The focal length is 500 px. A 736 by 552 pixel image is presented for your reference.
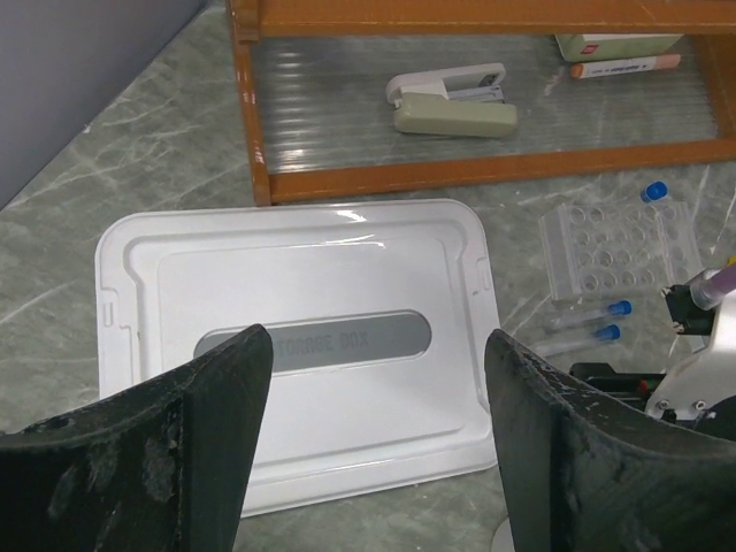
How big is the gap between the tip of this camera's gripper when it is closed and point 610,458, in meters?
0.094

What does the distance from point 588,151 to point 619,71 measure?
97 mm

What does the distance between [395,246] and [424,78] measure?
13.5 centimetres

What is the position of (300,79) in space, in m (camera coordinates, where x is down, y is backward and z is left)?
(-0.163, -0.418, 0.055)

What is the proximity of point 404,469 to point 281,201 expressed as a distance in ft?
0.716

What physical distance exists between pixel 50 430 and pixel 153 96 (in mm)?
378

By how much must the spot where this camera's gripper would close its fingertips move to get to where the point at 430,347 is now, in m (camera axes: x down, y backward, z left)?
(0.037, -0.229, -0.045)

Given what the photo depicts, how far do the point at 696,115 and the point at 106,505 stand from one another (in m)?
0.604

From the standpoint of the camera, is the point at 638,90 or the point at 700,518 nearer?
the point at 700,518

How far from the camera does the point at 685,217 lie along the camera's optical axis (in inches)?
18.34

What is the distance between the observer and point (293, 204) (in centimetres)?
38.7

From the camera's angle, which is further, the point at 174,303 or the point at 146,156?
the point at 146,156

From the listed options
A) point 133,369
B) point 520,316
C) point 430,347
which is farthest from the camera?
point 520,316

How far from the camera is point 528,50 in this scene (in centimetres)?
46.9

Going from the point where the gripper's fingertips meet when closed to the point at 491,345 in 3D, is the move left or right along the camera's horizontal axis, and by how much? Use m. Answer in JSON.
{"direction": "right", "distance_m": 0.032}

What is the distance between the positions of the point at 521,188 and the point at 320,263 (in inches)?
7.76

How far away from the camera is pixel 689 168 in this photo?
0.482 metres

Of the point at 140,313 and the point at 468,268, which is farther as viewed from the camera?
the point at 468,268

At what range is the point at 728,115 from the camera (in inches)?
19.15

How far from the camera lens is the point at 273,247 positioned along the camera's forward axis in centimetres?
37.4

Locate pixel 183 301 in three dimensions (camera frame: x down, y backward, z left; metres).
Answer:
(0.018, -0.355, 0.128)

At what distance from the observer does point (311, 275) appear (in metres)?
0.374

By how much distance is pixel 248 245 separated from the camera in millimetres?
372

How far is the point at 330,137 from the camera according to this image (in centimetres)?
41.2

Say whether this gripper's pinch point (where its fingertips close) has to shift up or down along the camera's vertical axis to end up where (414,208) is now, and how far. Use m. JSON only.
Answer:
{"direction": "up", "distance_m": 0.073}

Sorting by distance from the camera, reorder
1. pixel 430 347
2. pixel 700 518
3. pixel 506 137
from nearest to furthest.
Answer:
pixel 700 518 → pixel 430 347 → pixel 506 137

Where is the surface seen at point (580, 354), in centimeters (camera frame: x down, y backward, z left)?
(6.8, -41.7, -18.3)
